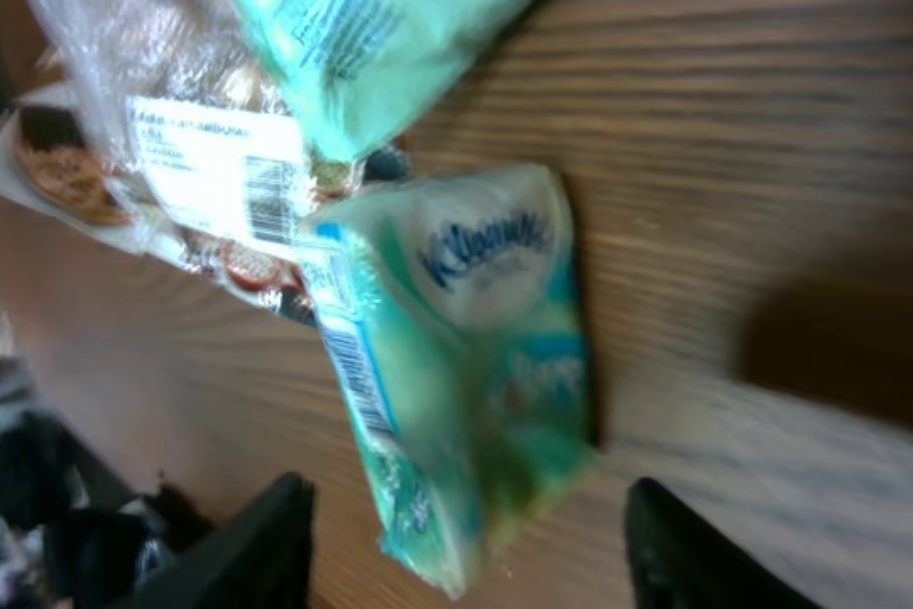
Need the vertical delta between the gripper's pointing axis and the barcode label seen at <149, 153> in end-effector coordinates. Give it in millimeters. Up 47mm.
What lateral offset separates the barcode label seen at <149, 153> from the gripper's fingertips? Give it in millimeters. Left 90mm.
Question for the scene: gripper goes 100mm ahead in its facing direction — is the barcode label seen at <149, 153> still beyond it? Answer yes or no. No.
Estimate the distance between the fingertips and the Kleenex tissue pack seen at <474, 366>. Give it in millimeters. Around 24mm.
